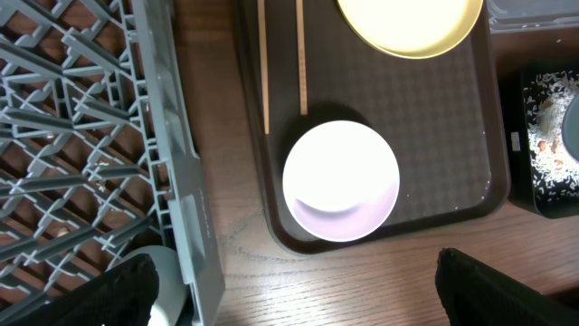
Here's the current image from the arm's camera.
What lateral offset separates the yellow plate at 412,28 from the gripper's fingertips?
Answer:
Right by 0.144m
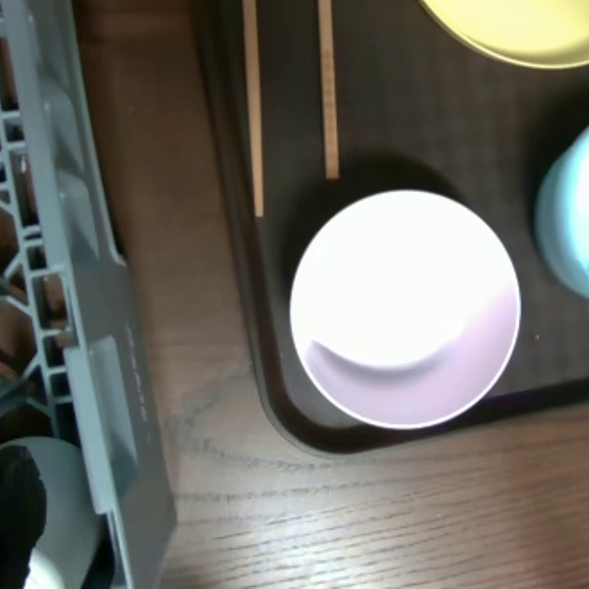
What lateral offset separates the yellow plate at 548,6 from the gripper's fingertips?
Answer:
Right by 0.146m
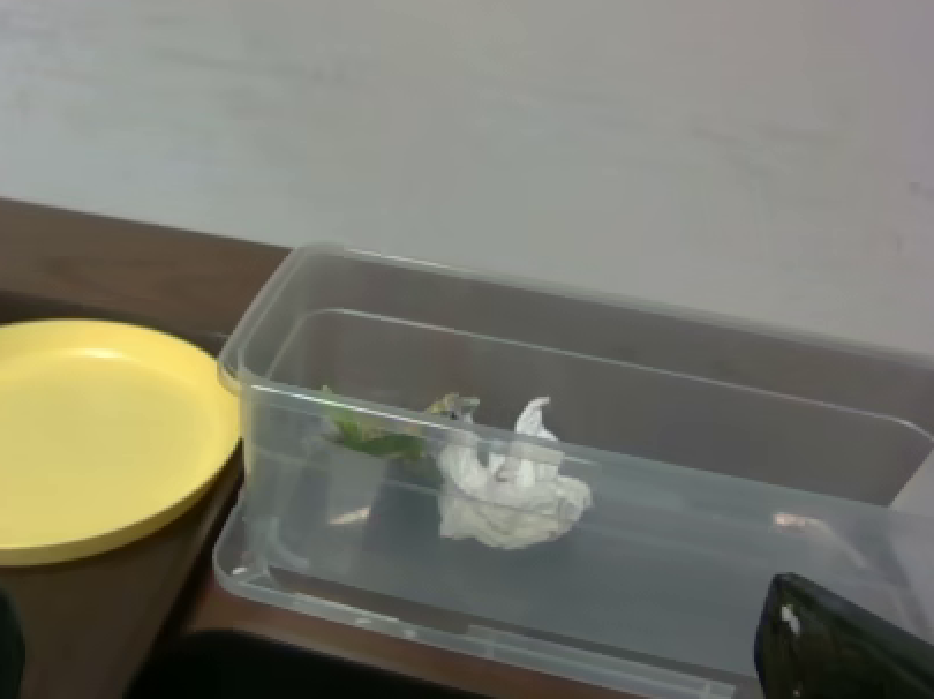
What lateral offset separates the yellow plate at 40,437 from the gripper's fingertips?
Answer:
Left by 0.168m
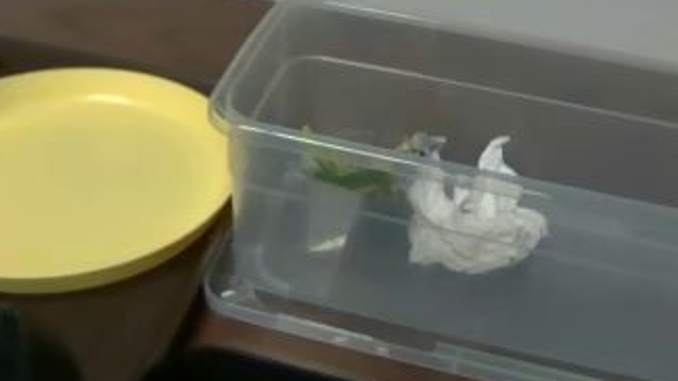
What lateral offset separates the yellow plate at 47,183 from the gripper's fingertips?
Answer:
Left by 0.165m
